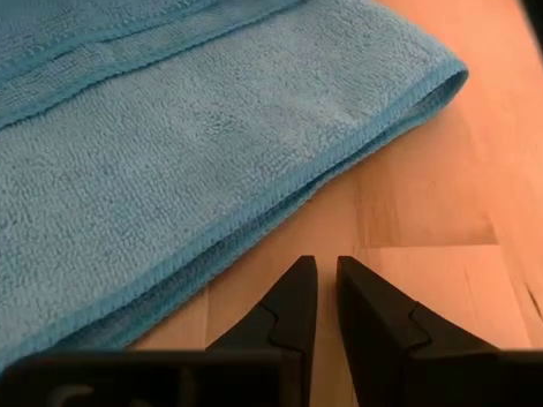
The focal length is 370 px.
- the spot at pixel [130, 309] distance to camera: 4.3 inches
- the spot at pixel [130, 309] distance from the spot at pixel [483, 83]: 6.2 inches
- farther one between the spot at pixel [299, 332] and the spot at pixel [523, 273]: The spot at pixel [523, 273]
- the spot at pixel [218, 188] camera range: 4.7 inches
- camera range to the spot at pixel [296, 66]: 5.6 inches
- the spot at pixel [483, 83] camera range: 5.9 inches
